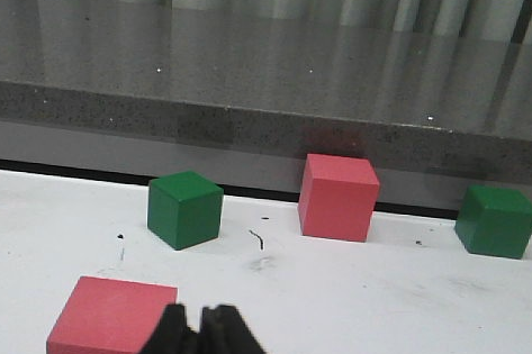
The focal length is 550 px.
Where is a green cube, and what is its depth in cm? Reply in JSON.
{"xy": [185, 209], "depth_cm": 46.4}
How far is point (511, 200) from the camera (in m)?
0.513
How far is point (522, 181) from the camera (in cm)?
55.3
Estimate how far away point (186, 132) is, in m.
0.564
